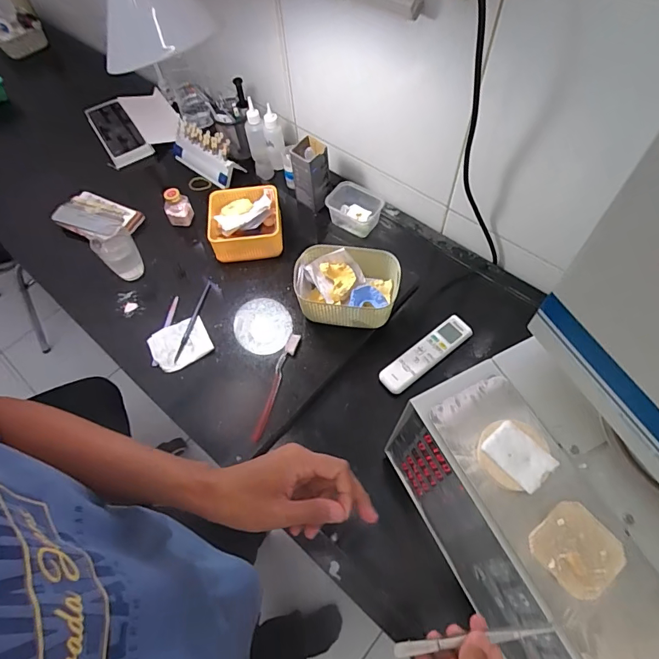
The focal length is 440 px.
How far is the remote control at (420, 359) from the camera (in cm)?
74.4
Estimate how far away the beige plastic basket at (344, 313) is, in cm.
75.1
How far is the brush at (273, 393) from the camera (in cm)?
71.5
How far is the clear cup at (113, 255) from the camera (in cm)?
82.2
